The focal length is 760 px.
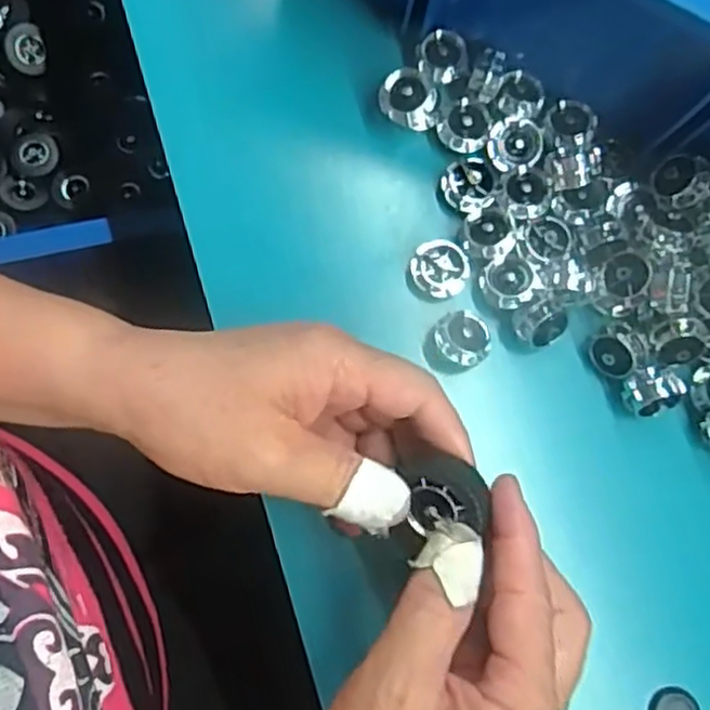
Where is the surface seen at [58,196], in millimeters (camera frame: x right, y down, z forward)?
(-223, -120, 559)

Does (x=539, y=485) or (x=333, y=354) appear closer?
(x=333, y=354)

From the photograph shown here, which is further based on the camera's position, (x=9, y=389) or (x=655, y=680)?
(x=655, y=680)

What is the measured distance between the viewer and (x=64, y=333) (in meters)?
0.269

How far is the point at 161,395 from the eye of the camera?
25.5cm

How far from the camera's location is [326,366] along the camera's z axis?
265 mm

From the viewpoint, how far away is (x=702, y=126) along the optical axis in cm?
31.9

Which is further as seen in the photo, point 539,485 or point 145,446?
point 539,485

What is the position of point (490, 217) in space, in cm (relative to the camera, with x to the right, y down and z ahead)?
(6.1, -6.2, 34.6)

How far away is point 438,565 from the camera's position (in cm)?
26.0

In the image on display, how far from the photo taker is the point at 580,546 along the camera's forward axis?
35.3 cm

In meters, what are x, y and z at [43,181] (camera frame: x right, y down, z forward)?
(-0.236, -0.132, 0.563)

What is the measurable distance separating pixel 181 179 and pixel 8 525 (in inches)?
8.09

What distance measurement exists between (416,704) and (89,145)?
18.85 inches

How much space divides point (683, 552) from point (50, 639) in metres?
0.267

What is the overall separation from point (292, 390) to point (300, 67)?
19.8cm

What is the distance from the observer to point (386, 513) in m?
0.273

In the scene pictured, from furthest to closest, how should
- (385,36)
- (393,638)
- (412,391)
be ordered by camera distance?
(385,36) → (412,391) → (393,638)

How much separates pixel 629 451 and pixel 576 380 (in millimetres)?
40

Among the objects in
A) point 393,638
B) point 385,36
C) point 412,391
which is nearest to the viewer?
point 393,638

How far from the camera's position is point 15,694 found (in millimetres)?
235

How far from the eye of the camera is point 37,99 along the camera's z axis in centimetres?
57.6

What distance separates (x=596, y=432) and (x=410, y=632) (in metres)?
0.156
